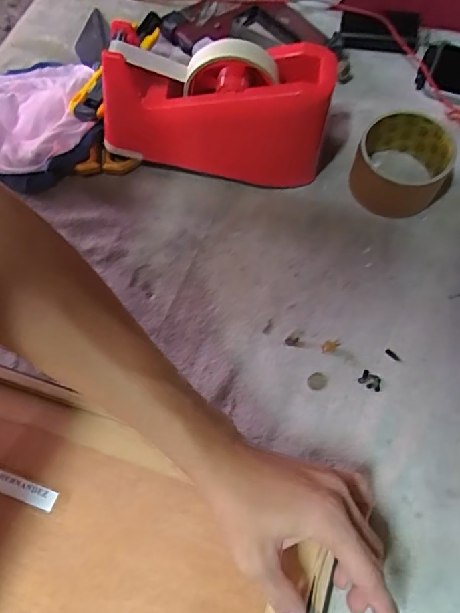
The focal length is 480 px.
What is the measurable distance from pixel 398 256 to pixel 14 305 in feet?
1.087

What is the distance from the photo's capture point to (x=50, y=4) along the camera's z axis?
596 millimetres

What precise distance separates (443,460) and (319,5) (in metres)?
0.513

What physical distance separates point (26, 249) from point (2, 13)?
198.7 centimetres

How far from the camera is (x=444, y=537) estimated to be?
13.44 inches

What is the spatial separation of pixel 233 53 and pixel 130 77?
8.8 cm

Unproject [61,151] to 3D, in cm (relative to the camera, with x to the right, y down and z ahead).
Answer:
(-16.3, -14.9, 47.6)

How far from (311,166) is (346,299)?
0.137 m

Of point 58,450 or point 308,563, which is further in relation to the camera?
point 58,450

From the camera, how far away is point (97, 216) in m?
0.471

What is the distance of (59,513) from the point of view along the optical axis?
336 mm

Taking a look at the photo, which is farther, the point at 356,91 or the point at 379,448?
the point at 356,91

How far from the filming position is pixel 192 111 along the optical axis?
0.433 m

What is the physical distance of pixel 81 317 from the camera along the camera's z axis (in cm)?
28.1

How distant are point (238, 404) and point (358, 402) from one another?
0.321 feet

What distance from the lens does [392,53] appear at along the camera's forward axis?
562mm

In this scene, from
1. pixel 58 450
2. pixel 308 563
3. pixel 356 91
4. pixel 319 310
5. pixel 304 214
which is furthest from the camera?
pixel 356 91

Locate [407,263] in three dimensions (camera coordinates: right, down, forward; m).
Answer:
(0.161, -0.038, 0.444)

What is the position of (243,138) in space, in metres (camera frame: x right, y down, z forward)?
(0.011, -0.150, 0.447)

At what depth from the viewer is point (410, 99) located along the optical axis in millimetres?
524

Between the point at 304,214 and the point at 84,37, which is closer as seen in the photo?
the point at 304,214

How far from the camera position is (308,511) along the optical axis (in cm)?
27.2

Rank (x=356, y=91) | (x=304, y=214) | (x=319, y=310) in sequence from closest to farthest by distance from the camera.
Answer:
(x=319, y=310)
(x=304, y=214)
(x=356, y=91)
